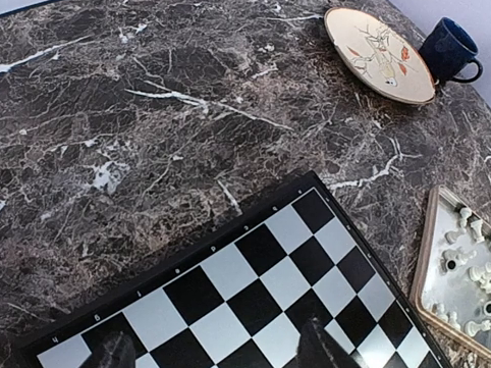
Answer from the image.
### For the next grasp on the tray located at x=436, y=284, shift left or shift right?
right

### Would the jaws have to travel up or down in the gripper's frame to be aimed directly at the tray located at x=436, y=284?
down

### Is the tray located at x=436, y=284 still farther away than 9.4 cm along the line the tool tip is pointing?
yes

